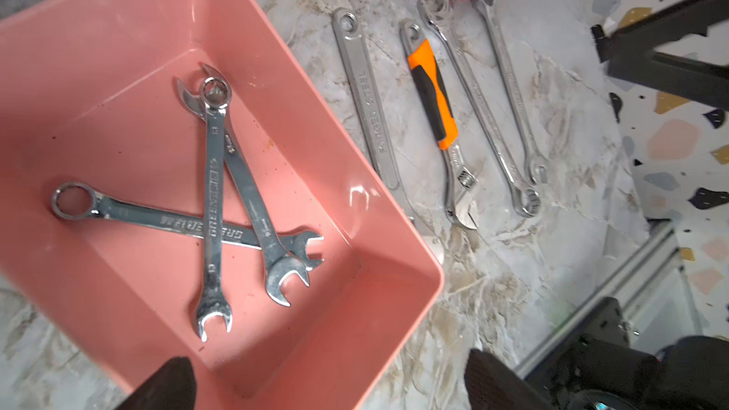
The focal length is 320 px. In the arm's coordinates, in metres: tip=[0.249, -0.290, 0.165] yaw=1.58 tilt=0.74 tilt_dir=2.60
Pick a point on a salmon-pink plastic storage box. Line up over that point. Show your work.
Salmon-pink plastic storage box: pixel (41, 103)
Spot straight below the gripper: (243, 294)
Gap right in the image: about -0.112 m
Gap up in the image: about 0.102 m
Image right, in the arm's axes = (cos(yaw), sin(yaw)) = (cos(1.58), sin(1.58)) = (-0.009, 1.000)
Image up, in the arm's axes = (-sin(yaw), cos(yaw)) = (-1.000, -0.009)
Move = gap right * image right + gap up * image up = -0.112 * (-0.009, 1.000) + 0.102 * (-1.000, -0.009) = (-0.101, -0.113) m
Target = tip + move = (0.249, -0.290) + (-0.101, -0.113) = (0.148, -0.403) m
Distance to move = sqrt((-0.101)^2 + (-0.113)^2) = 0.152 m
Lined up before moving (within 0.02 m)? 0.152 >= 0.02, so no
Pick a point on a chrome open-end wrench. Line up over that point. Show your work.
Chrome open-end wrench: pixel (537, 165)
Spot straight below the gripper: (243, 294)
Gap right in the image: about 0.347 m
Gap up in the image: about 0.120 m
Image right, in the arm's axes = (cos(yaw), sin(yaw)) = (cos(1.58), sin(1.58)) = (-0.009, 1.000)
Image up, in the arm's axes = (-sin(yaw), cos(yaw)) = (-1.000, -0.009)
Move = gap right * image right + gap up * image up = 0.347 * (-0.009, 1.000) + 0.120 * (-1.000, -0.009) = (-0.123, 0.346) m
Target = tip + move = (0.249, -0.290) + (-0.123, 0.346) = (0.126, 0.056) m
Distance to move = sqrt((-0.123)^2 + 0.346^2) = 0.367 m
Lined up before moving (within 0.02 m)? 0.367 >= 0.02, so no
